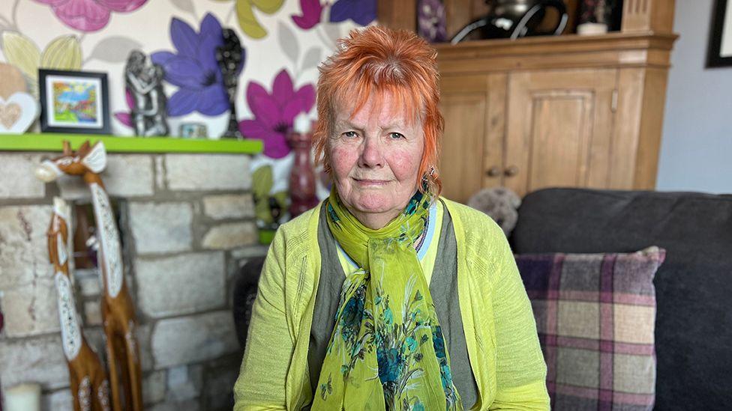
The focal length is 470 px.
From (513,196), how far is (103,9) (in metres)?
1.69

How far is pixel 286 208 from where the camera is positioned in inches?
92.8

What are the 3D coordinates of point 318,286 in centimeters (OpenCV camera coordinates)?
(-9, 16, 90)

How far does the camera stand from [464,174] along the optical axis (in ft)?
7.52

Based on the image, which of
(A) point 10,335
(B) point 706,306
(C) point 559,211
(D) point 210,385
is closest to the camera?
(B) point 706,306

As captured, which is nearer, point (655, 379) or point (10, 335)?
point (655, 379)

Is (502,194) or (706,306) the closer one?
(706,306)

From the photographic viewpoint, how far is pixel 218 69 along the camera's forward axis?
6.83ft

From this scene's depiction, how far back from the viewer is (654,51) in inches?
75.8

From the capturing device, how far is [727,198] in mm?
1120

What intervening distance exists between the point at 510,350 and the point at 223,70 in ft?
5.59

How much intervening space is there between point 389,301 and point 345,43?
470 mm

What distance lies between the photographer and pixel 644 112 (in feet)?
6.42

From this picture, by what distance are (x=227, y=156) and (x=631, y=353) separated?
1.55 m

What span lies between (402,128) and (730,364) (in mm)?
842

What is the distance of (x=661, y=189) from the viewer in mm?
2199

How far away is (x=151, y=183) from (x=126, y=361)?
63cm

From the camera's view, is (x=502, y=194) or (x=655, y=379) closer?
(x=655, y=379)

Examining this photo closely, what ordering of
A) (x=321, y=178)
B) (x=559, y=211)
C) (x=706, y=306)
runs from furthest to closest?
(x=321, y=178), (x=559, y=211), (x=706, y=306)

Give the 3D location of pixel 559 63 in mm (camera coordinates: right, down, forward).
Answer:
(848, -623, 2041)

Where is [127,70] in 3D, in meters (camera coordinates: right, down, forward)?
(-0.90, -0.51, 1.76)

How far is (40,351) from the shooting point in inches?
62.6

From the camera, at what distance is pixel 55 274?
4.65 feet
